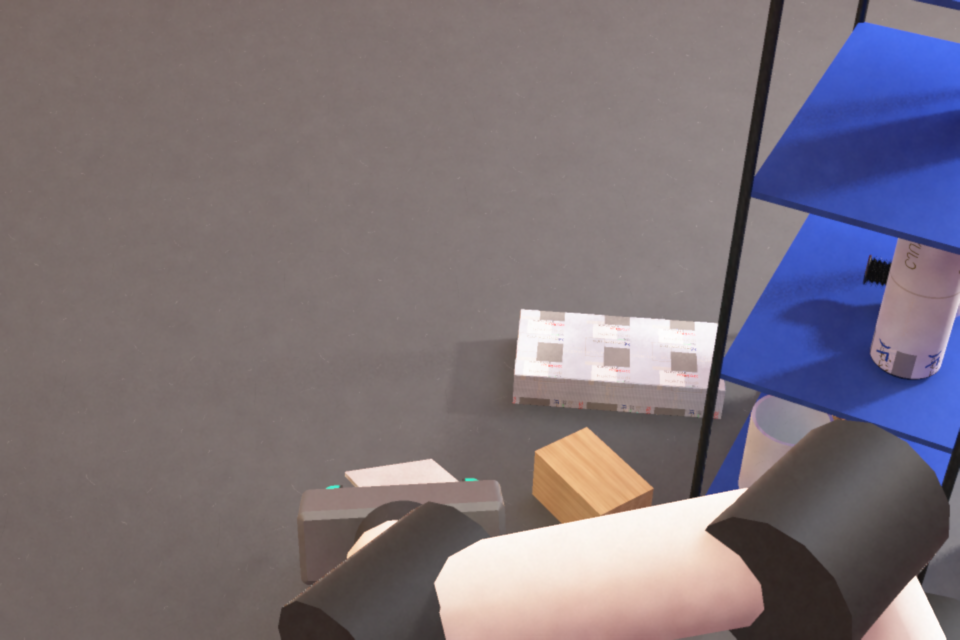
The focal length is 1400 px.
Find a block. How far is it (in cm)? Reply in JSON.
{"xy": [586, 479], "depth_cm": 113.4}
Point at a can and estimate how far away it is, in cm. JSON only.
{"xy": [916, 311], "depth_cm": 101.5}
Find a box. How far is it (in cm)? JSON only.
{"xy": [614, 363], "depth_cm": 127.4}
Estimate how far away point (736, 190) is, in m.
1.577
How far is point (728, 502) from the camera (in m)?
0.775
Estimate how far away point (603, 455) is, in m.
1.157
